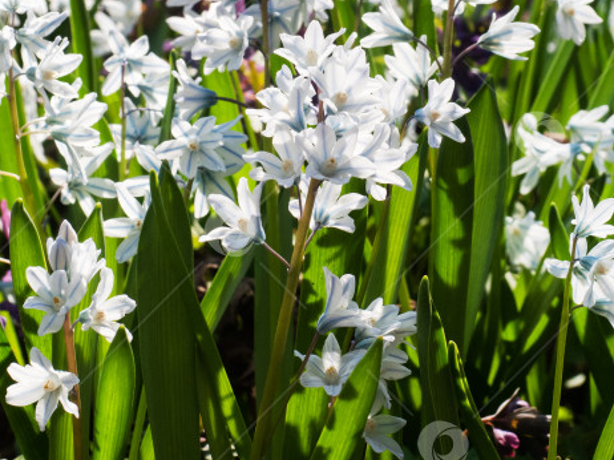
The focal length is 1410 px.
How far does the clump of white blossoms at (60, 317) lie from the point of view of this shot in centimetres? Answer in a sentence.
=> The clump of white blossoms at (60, 317) sits 41.9 cm from the camera.
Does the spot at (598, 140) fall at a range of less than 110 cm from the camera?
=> Yes
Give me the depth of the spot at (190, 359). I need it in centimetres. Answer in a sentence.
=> The spot at (190, 359) is at a depth of 44.6 cm.
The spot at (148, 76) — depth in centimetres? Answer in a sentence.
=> From the viewpoint of this photo, the spot at (148, 76) is 51.9 cm away.
